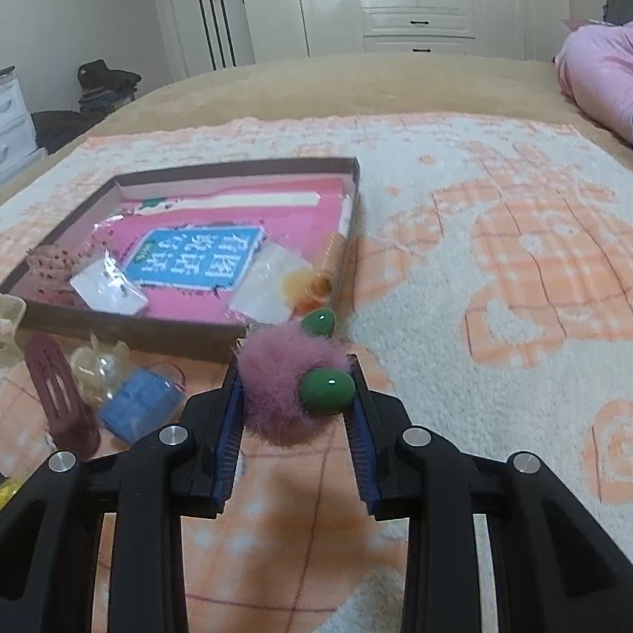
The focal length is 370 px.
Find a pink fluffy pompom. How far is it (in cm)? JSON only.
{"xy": [275, 357], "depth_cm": 10.3}
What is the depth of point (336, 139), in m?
0.48
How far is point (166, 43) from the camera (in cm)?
282.4
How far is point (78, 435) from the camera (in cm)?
17.1
